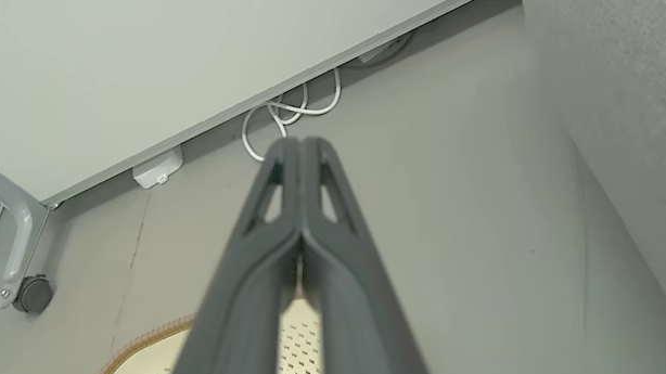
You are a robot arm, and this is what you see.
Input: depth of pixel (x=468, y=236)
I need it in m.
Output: Relative to the camera, pixel (x=468, y=236) sits at a depth of 0.632 m.
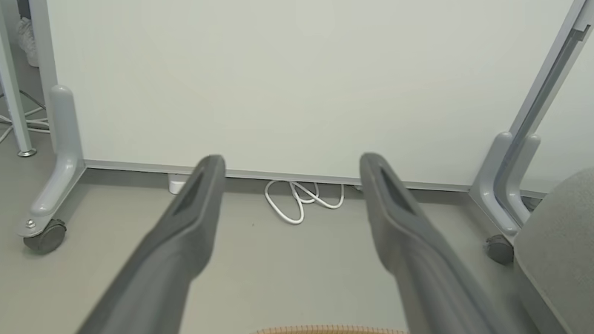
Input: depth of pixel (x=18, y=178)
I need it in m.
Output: Relative to the camera, pixel (x=18, y=178) sits at a depth of 0.811 m.
